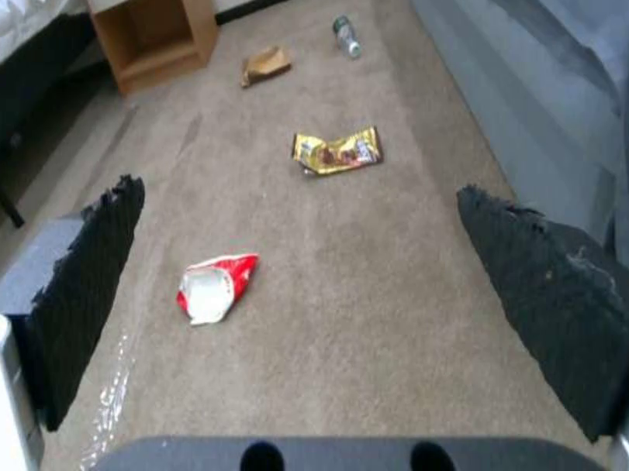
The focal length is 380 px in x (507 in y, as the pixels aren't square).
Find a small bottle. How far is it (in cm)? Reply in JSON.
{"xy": [348, 43], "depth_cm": 118.6}
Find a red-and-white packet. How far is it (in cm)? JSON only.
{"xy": [213, 283], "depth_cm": 69.8}
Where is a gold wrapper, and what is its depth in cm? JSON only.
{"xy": [358, 150], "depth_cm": 84.7}
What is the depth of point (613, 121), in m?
0.34
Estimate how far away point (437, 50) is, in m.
1.05
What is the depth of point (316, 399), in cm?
53.6
